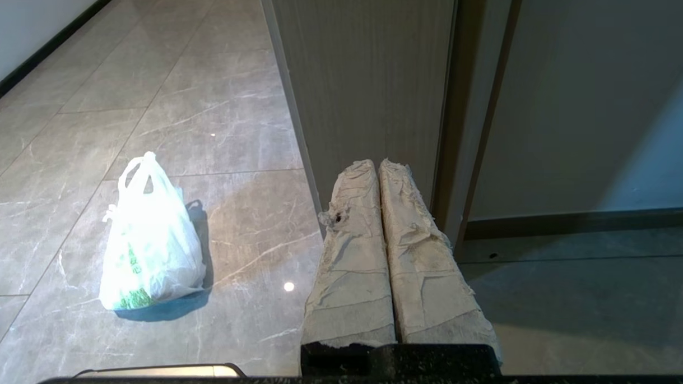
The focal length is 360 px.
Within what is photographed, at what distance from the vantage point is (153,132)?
1.35 m

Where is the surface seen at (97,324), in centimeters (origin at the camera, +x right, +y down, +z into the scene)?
(-59.3, 32.1, 87.3)

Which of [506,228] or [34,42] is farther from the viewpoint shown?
[34,42]

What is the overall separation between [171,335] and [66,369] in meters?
0.23

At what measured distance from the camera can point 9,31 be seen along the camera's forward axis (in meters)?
1.69

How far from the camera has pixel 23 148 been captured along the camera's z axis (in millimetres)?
1363

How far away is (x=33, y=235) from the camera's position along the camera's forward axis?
1073 mm

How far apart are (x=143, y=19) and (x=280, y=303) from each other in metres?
2.02

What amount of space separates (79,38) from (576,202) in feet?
8.11

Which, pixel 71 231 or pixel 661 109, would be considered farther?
pixel 71 231

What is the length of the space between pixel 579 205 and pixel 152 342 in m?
1.06

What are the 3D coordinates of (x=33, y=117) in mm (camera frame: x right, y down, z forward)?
(-1285, -310, 1499)

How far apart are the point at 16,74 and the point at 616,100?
7.676ft

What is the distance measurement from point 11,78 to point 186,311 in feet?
5.41

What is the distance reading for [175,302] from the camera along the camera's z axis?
887 millimetres

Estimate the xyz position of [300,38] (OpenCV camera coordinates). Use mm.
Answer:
(-44, -162, 382)

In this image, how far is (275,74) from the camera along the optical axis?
1.54 metres

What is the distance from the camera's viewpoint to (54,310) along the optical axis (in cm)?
90.5

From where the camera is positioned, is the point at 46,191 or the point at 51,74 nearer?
the point at 46,191

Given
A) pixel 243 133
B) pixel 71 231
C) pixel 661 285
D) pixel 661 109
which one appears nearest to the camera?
pixel 661 109

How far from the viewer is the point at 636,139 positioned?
0.71m

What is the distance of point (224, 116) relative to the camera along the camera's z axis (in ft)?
4.50

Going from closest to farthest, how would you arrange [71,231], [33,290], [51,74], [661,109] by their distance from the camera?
[661,109], [33,290], [71,231], [51,74]
